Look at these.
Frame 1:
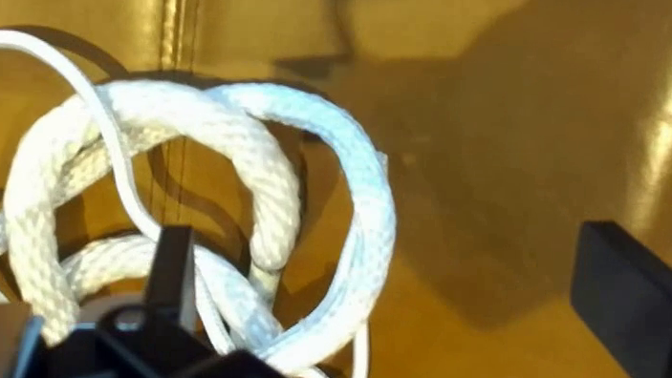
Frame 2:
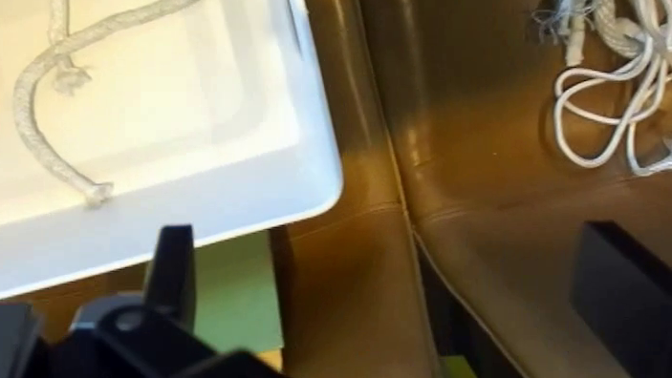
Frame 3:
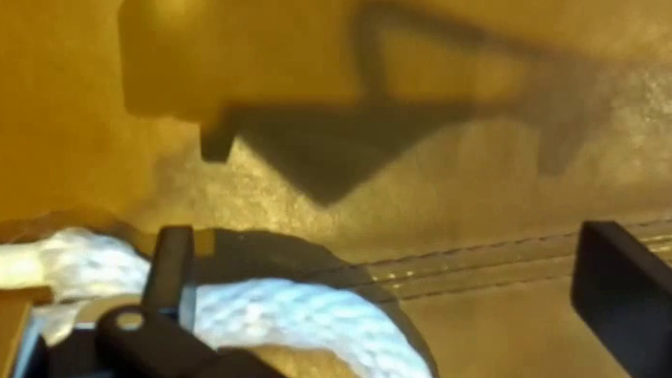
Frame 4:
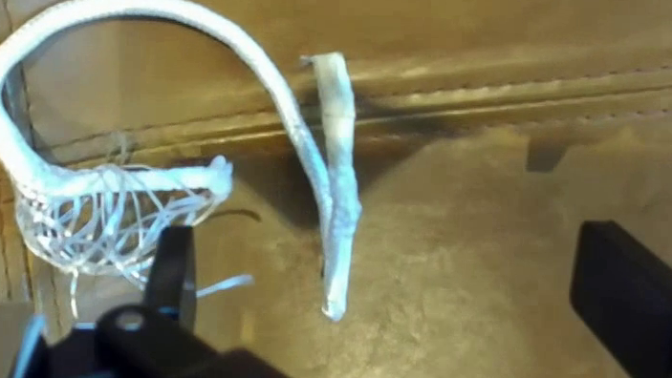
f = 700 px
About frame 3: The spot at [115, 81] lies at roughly 0.190 m from the camera.
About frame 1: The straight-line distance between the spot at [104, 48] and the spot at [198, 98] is 0.041 m.
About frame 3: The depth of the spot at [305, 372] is 0.211 m.
